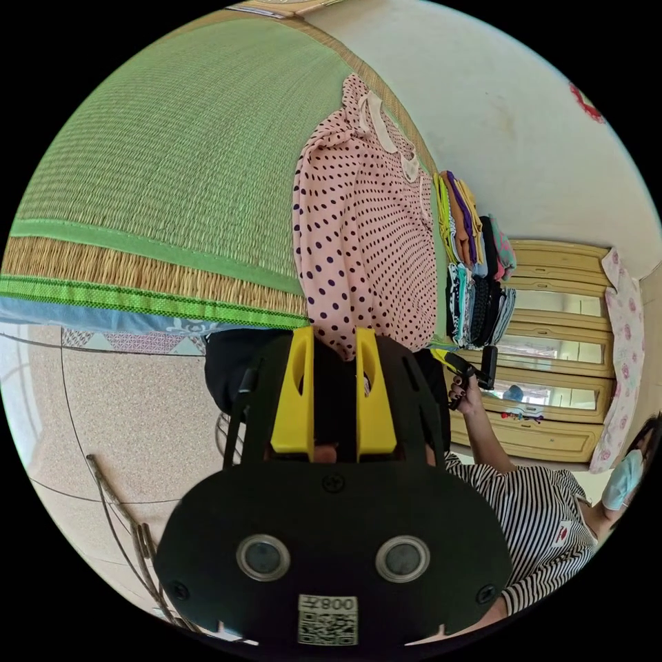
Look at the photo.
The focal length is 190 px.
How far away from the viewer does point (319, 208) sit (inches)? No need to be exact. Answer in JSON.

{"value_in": 7}

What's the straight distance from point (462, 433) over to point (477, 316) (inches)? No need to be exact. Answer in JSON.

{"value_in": 43}

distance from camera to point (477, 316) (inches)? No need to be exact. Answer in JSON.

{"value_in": 39}

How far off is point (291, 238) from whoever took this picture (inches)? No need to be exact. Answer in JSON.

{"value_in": 7}

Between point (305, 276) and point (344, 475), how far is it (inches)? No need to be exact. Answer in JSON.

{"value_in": 7}

